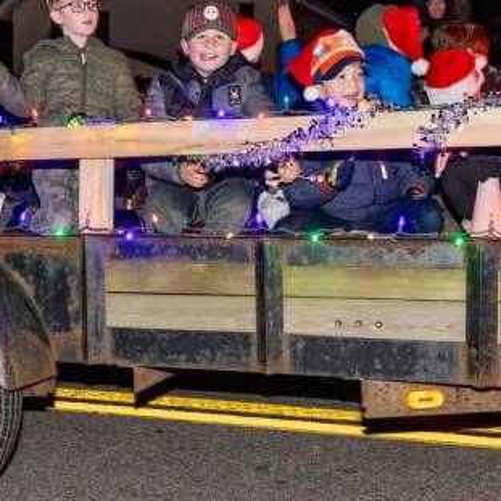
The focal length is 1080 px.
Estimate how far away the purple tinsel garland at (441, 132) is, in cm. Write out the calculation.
Edges: (420, 161), (484, 98)
Physical size ~ 27.5 cm
Size in the image = sqrt((484 - 420)**2 + (161 - 98)**2) = 90 px
Distance = focal length * physical size / size in the image = 1080 * 27.5 / 90 = 330.0 cm
